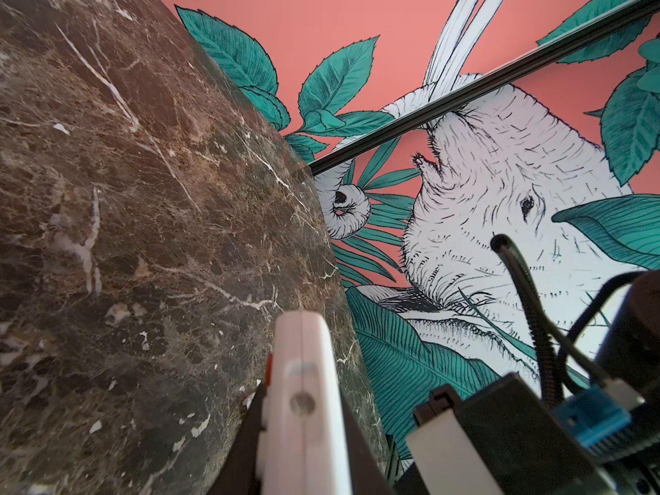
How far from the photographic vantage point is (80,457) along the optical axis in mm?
130

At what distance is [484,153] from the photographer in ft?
2.521

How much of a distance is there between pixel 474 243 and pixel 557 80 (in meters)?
0.421

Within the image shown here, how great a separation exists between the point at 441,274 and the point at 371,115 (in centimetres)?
43.7

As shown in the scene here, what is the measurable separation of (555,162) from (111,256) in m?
0.888

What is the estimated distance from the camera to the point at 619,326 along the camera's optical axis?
0.141m

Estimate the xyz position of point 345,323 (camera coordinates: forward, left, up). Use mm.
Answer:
(656, -30, -162)

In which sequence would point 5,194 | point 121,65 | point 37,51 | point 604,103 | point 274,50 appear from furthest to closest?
point 604,103
point 274,50
point 121,65
point 37,51
point 5,194

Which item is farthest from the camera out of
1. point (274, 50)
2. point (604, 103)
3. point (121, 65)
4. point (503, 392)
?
point (604, 103)

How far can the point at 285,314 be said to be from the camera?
85 mm

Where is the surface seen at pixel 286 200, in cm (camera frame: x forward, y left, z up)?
(53.6, 8.9, 8.7)

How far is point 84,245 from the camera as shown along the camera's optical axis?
0.158m

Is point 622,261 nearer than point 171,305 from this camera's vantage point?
No

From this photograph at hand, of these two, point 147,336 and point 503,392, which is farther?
point 147,336

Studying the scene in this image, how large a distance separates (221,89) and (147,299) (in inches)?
13.81

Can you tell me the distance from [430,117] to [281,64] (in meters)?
0.465

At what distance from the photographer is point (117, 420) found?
0.495ft

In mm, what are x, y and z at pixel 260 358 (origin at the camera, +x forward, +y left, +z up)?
(303, 79, -114)

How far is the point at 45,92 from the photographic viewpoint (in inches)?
6.29

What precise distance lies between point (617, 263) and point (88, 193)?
0.905 m

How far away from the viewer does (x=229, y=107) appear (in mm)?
422

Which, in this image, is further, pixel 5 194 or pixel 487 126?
pixel 487 126

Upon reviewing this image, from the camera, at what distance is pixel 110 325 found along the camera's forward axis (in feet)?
0.527
